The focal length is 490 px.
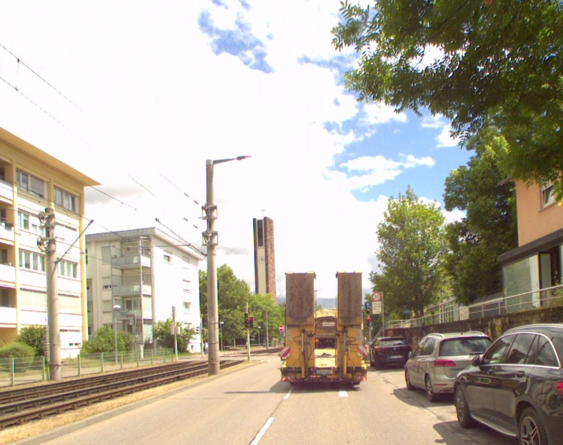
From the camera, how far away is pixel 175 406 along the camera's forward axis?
36.2 ft

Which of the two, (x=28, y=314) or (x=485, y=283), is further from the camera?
(x=28, y=314)

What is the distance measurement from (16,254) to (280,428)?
30.7 meters

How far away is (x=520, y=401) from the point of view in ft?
17.4

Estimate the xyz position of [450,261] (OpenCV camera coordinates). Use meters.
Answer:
(9.81, 2.18, 28.00)

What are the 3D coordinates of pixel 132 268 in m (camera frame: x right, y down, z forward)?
(-16.34, 5.37, 56.43)

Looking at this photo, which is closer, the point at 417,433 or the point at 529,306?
the point at 417,433

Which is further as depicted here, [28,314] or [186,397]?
[28,314]

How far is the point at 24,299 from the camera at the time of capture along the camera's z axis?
34.0 m

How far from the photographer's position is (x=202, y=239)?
22.7m

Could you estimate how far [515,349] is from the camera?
5.77m

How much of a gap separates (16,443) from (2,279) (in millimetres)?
28560

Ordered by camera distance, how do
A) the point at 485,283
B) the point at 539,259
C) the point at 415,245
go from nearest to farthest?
the point at 539,259 → the point at 485,283 → the point at 415,245

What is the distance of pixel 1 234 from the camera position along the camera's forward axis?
107 ft

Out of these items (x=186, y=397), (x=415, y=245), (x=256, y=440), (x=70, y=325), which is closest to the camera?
(x=256, y=440)

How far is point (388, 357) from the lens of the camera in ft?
71.5

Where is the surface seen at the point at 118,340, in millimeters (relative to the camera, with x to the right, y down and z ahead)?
(-11946, 8670, 36363)

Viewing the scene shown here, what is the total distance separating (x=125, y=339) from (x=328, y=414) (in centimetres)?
3137

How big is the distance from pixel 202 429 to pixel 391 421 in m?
3.38

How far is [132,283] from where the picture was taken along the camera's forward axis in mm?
56476

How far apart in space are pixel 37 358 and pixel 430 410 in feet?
80.1

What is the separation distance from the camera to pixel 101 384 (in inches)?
804

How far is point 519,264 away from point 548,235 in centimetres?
311
